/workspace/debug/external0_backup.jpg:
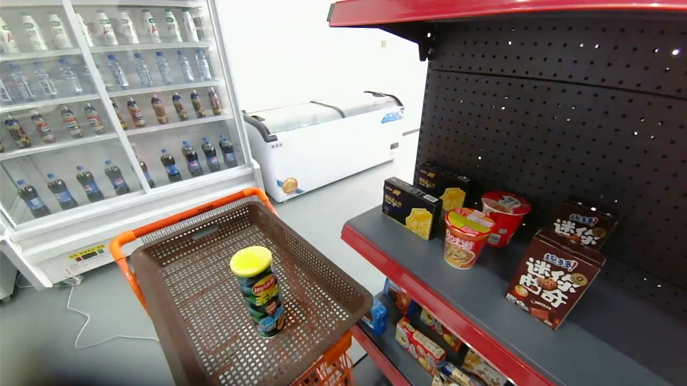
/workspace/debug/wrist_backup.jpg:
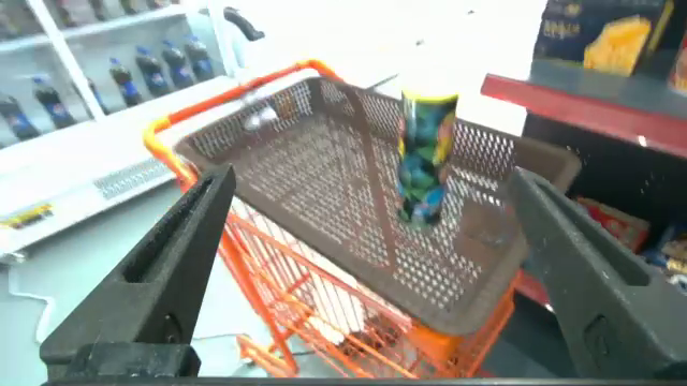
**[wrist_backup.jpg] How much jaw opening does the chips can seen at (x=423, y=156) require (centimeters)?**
5.6 centimeters

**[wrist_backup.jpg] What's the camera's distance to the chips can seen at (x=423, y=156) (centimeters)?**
43.1 centimeters

